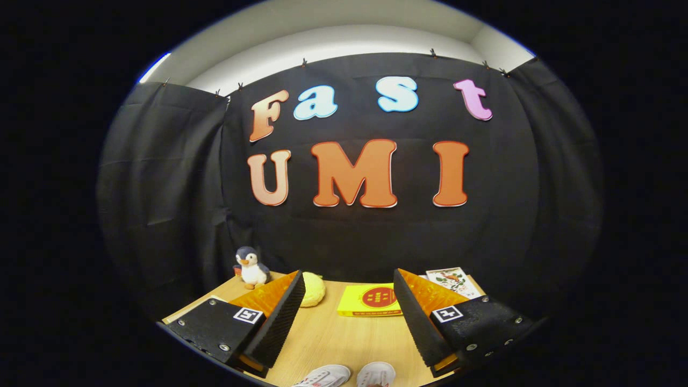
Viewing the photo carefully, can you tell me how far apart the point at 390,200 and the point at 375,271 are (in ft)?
1.275

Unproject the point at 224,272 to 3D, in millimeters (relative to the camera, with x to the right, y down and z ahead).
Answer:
(-847, 560, 882)

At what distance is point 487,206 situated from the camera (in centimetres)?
60.1

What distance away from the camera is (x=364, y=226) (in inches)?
29.35

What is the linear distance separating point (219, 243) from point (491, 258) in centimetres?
155.9

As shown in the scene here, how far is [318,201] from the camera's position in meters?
0.788

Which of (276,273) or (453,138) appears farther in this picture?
(276,273)

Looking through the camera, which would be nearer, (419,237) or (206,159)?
(419,237)

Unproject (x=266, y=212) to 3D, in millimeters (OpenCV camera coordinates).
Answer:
(-451, 76, 889)

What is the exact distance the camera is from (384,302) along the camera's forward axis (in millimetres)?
485

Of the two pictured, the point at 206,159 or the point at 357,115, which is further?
the point at 206,159

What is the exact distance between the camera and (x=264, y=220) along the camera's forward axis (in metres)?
0.903

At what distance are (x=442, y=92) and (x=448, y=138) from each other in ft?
0.920

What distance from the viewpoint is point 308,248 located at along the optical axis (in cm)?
83.8

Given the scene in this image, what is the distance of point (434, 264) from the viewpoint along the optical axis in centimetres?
68.3

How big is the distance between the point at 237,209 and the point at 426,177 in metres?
1.073

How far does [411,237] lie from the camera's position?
27.52 inches

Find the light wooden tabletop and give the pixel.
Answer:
(333, 336)
